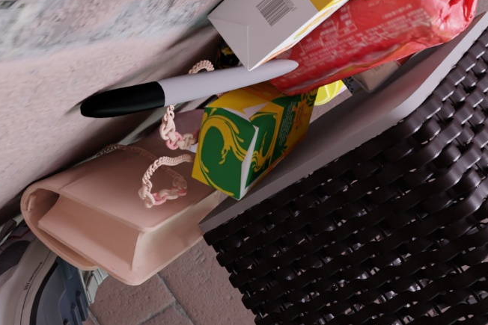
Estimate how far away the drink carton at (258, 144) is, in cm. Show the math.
Opposite edges: (265, 82), (235, 198)
Actual size across the line of sight ≈ 9.1 cm
Size in pixels = √((265 - 235)² + (198 - 82)²) = 120 px
Focal length ≈ 690 px
Depth = focal length × actual size / size in pixels = 690 × 9.1 / 120 = 52.3 cm
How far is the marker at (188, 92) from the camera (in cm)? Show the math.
Opposite edges: (79, 110), (297, 66)
Actual size across the line of sight ≈ 13.2 cm
Size in pixels = √((297 - 79)² + (110 - 66)²) = 222 px
Depth = focal length × actual size / size in pixels = 690 × 13.2 / 222 = 41.0 cm
